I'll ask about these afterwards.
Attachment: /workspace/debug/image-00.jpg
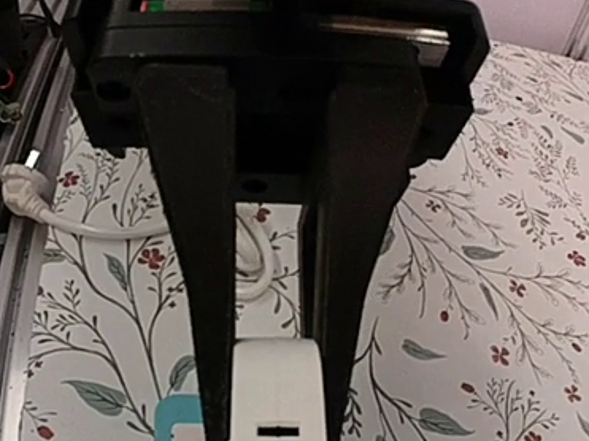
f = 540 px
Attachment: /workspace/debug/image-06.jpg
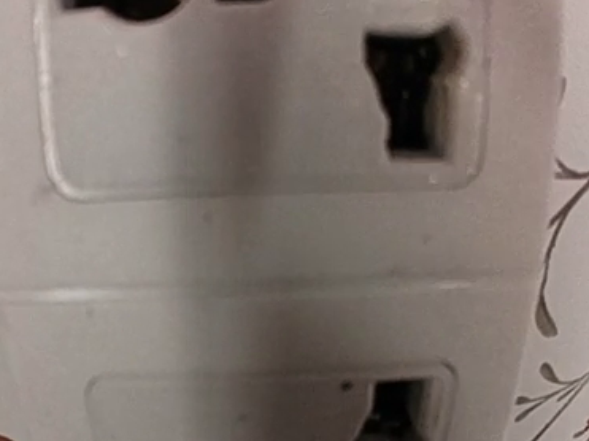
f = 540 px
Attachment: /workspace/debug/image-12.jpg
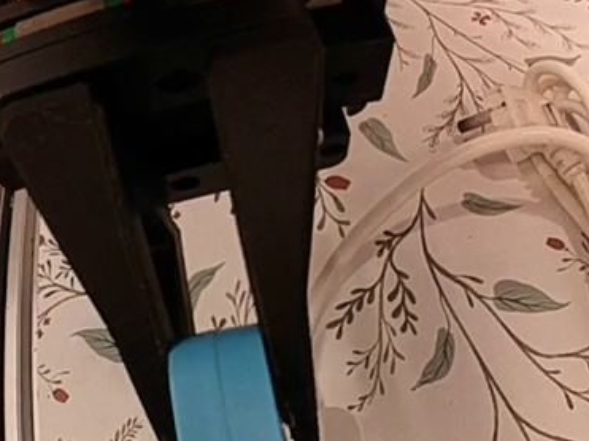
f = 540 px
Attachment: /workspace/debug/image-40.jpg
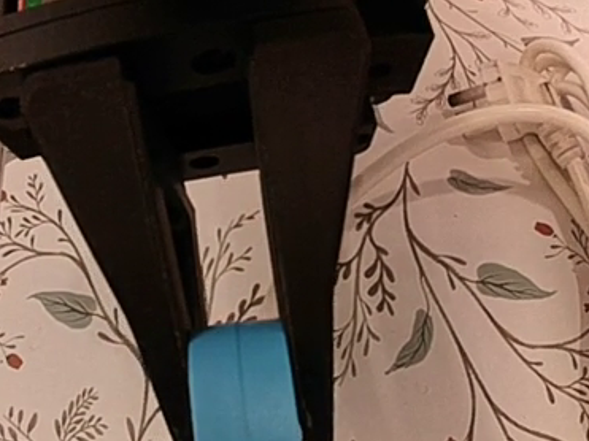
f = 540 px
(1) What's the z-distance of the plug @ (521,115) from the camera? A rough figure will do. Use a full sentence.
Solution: The z-distance from the camera to the plug @ (521,115) is 18 cm.
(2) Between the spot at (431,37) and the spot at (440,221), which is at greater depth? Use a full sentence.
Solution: Looking at the spot at (431,37) and the spot at (440,221), the one further back is the spot at (440,221).
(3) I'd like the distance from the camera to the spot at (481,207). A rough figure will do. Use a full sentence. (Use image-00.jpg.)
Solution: The depth of the spot at (481,207) is 40 cm.
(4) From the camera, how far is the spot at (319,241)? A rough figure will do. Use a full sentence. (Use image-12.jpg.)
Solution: The z-distance from the camera to the spot at (319,241) is 23 cm.
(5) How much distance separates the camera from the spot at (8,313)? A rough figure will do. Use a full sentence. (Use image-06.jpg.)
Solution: The camera is separated from the spot at (8,313) by 5 cm.
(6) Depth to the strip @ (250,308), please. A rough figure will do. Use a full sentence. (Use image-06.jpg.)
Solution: The strip @ (250,308) appears at a camera distance of 5 cm.
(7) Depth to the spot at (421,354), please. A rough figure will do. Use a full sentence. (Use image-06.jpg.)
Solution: Measured from the camera, the spot at (421,354) is 5 cm away.
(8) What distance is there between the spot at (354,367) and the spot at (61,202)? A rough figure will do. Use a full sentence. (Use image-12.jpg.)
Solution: The direct distance between the spot at (354,367) and the spot at (61,202) works out to 14 cm.
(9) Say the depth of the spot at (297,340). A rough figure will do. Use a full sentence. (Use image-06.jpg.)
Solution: The z-distance from the camera to the spot at (297,340) is 5 cm.
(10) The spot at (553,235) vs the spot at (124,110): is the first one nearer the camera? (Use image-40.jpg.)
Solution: No
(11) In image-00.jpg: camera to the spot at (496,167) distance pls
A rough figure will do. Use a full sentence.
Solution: From the lens, the spot at (496,167) is about 45 cm away.
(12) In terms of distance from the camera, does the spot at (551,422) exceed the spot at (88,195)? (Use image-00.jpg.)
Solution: No
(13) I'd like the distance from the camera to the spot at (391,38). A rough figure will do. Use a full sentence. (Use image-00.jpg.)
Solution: The range from the camera to the spot at (391,38) is 11 cm.
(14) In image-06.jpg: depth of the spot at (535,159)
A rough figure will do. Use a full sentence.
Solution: Looking through the camera, the spot at (535,159) is about 5 cm away.
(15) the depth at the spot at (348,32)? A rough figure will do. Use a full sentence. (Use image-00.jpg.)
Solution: The spot at (348,32) sits 11 cm from the camera.
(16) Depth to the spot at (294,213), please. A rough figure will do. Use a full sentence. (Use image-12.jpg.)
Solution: The image puts the spot at (294,213) at a depth of 9 cm.
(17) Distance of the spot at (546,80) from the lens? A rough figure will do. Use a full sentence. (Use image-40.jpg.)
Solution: Seen from the camera, the spot at (546,80) lies at a depth of 20 cm.
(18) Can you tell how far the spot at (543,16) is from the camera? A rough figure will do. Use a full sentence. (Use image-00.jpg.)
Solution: From where the picture was taken, the spot at (543,16) is about 73 cm away.
